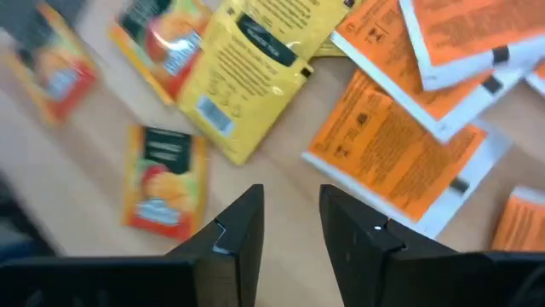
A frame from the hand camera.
(1) Reading the image line by line, starting at the top like a page of text, which of the small yellow-orange sachet at (162,178) or the large yellow sachet at (255,59) comes later?
Solution: the small yellow-orange sachet
(2) If the small yellow-orange sachet at (162,178) were pushed straight away from the large yellow sachet at (255,59), which way would it move from the camera's view, left or right?
Solution: left
(3) From the camera's view, which side of the large yellow sachet at (255,59) should you push, left or right, to slide it toward the small yellow-orange sachet at (162,178)?
Solution: right
